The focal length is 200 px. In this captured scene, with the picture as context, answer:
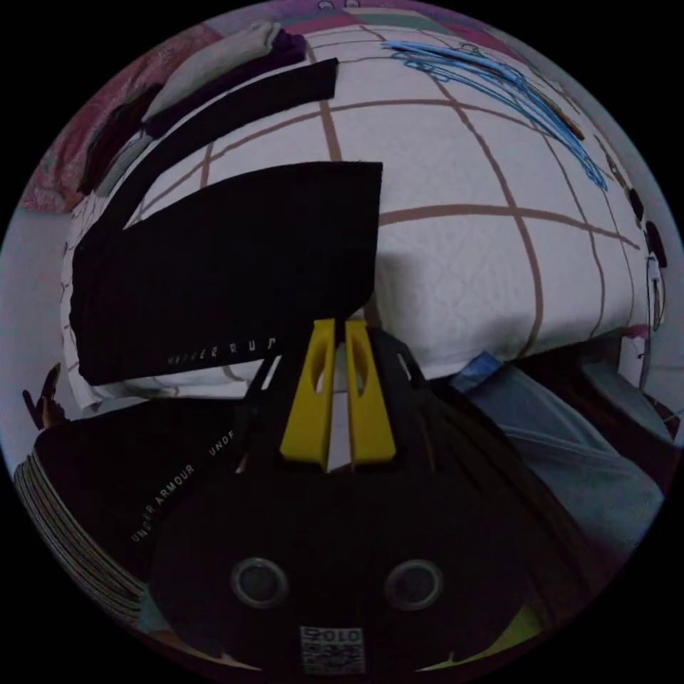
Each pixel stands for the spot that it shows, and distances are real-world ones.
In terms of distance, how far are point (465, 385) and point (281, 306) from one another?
0.19m

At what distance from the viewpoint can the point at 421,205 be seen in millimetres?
139

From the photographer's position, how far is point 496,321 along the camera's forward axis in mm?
155

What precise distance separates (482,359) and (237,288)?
0.839 ft

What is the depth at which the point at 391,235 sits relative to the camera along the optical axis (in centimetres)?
14.7

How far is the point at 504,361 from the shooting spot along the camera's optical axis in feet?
0.58

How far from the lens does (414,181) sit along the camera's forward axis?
0.446 feet

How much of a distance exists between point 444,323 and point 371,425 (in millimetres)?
131

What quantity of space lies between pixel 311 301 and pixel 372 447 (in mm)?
132

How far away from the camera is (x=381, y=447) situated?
65 millimetres

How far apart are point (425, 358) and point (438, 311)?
47 mm

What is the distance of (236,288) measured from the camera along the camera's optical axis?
0.18 metres

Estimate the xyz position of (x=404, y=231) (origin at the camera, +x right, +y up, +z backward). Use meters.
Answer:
(0.051, 0.097, -0.145)

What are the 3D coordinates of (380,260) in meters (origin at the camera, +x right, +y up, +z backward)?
(0.030, 0.073, -0.154)

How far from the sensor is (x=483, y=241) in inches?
5.38

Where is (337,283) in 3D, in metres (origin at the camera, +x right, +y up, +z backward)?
(-0.005, 0.055, -0.163)

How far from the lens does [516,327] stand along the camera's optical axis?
0.508 feet

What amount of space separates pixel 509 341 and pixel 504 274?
69mm
